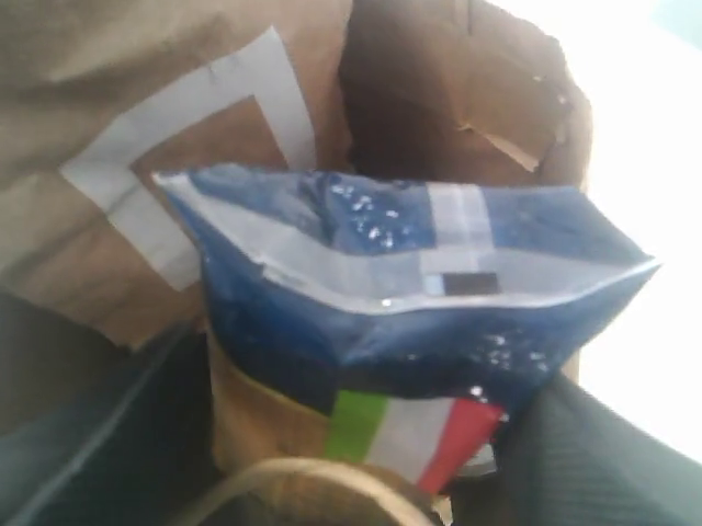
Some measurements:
estimated depth of the spot at (690, 172) (centimeters)	43.5
camera depth of the spot at (453, 338) (centimeters)	6.9
distance camera to the spot at (660, 471) (centimeters)	6.6
lens-to-spot at (660, 300) distance (centimeters)	37.0
the spot at (519, 434) or the spot at (690, 90) in front	spot at (519, 434)
viewer distance to the spot at (683, 483) (centimeters)	6.3
estimated 3D distance, the spot at (660, 471) to the spot at (519, 434) (centimeters)	2.0
